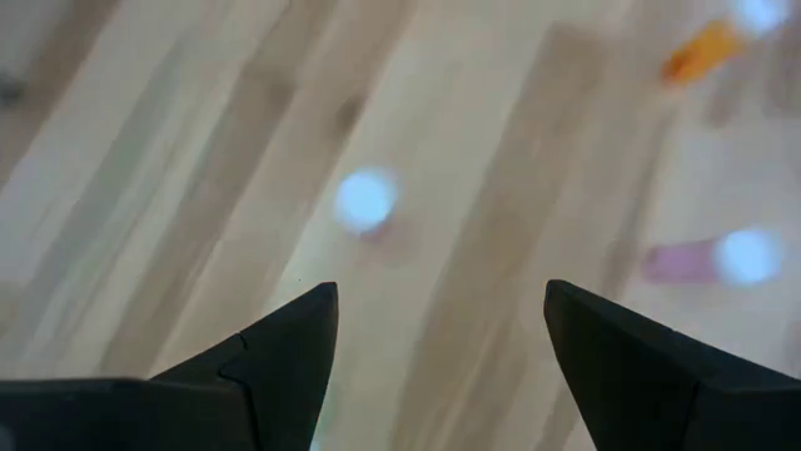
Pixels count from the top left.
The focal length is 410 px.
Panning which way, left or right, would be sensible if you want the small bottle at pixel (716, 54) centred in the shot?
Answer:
Right
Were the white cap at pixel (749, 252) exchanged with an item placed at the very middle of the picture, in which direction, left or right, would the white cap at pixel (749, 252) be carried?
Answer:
Left
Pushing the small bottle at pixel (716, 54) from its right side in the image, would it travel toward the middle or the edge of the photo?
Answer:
The middle
